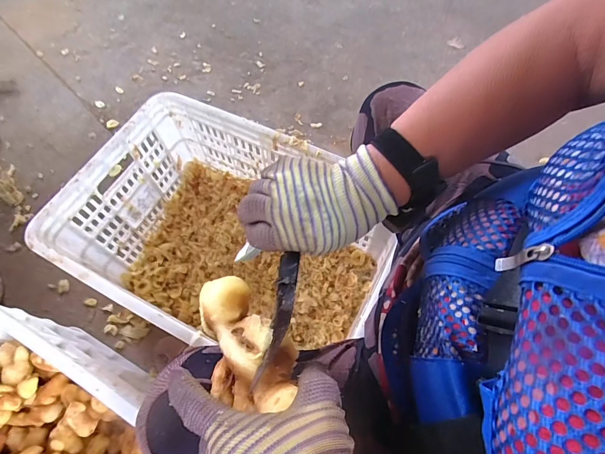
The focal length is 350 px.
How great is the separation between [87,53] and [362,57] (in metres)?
0.866

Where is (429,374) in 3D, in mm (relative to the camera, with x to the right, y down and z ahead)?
(93, 108, 253)

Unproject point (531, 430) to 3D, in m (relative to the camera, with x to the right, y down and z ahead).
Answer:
(0.103, 0.092, 0.157)

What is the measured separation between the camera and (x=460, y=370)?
232 millimetres

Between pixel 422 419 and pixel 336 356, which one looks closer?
pixel 422 419

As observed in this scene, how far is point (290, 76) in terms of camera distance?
1053 millimetres

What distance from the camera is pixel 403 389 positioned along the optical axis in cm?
28.5

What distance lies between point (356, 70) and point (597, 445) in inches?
42.39

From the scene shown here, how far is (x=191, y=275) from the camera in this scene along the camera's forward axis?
748 millimetres

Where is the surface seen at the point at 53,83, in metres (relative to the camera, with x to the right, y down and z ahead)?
(-0.742, -0.426, 1.031)

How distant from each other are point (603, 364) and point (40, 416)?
0.711 m

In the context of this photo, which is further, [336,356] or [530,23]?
[336,356]

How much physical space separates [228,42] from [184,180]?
57.1 cm

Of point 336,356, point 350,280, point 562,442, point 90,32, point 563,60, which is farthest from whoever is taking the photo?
point 90,32

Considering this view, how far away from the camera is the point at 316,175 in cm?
29.0

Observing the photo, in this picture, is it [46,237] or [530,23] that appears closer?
[530,23]

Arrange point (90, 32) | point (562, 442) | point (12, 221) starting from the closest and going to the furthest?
point (562, 442) → point (12, 221) → point (90, 32)

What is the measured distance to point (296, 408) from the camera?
0.211 metres

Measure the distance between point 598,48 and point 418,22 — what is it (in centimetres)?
108.3

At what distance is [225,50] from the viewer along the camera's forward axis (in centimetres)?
108.2

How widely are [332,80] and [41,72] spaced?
0.883 metres

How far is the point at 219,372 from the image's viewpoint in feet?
0.930

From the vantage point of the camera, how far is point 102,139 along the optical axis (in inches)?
37.58
